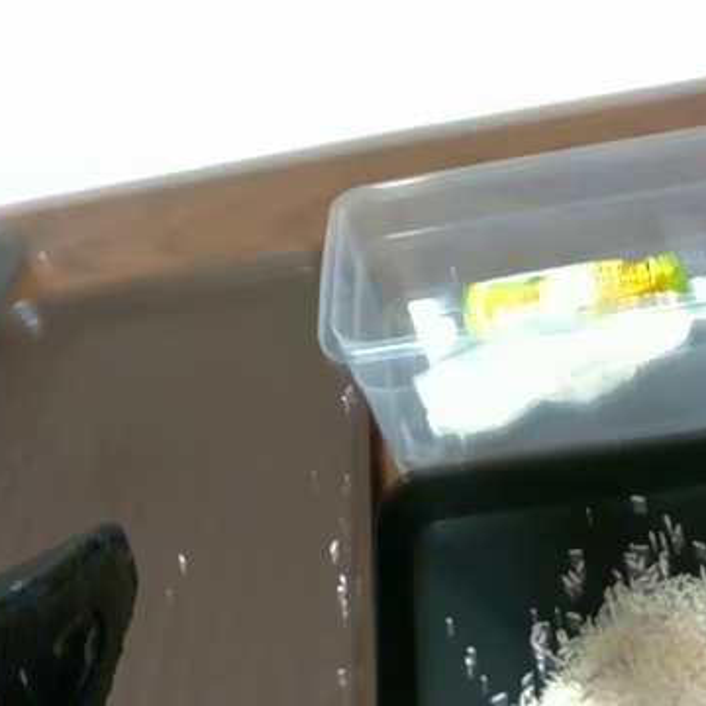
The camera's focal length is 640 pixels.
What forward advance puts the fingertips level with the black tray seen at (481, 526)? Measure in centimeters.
18.6 cm
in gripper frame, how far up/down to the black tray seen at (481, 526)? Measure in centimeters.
14.5 cm down
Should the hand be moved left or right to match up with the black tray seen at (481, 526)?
Right
